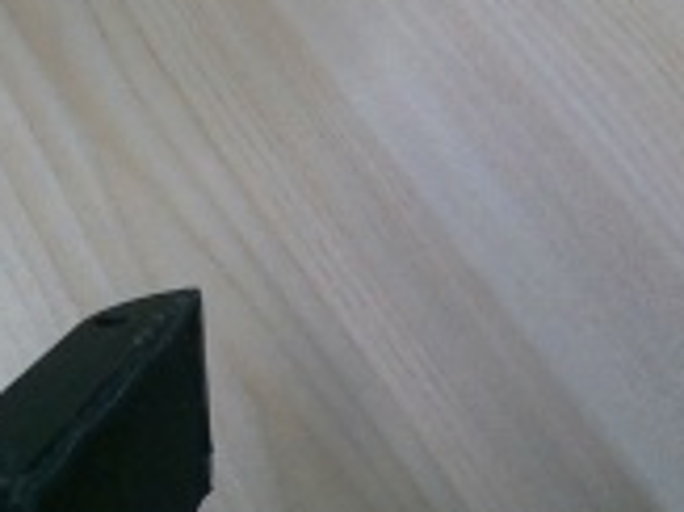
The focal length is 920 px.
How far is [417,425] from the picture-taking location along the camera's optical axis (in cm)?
13.8

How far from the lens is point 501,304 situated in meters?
0.145

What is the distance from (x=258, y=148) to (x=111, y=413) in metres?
0.086

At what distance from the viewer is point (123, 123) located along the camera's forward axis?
0.160 meters

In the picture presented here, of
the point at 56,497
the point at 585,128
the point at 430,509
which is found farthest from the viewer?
the point at 585,128

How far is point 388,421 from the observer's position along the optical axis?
13.9 cm

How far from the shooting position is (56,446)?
69mm

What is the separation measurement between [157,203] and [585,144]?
0.238 ft

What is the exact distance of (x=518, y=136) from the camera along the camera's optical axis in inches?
6.13

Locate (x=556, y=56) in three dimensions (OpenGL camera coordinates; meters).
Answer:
(0.039, 0.036, -0.161)

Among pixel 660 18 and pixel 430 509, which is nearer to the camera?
pixel 430 509

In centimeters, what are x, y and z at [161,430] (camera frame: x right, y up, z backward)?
(-1.6, -1.6, -8.5)

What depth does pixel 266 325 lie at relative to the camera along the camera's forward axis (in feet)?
0.478

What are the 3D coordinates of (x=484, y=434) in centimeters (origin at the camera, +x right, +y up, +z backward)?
(2.2, -2.7, -13.8)

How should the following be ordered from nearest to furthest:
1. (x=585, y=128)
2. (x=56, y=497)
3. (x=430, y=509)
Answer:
1. (x=56, y=497)
2. (x=430, y=509)
3. (x=585, y=128)

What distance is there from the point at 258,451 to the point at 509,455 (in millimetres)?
38

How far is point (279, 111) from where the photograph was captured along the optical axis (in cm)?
15.9

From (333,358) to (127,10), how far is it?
0.074 m

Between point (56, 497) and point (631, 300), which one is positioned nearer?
point (56, 497)

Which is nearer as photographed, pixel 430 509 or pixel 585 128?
pixel 430 509

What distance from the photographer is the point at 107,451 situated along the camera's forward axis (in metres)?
0.076
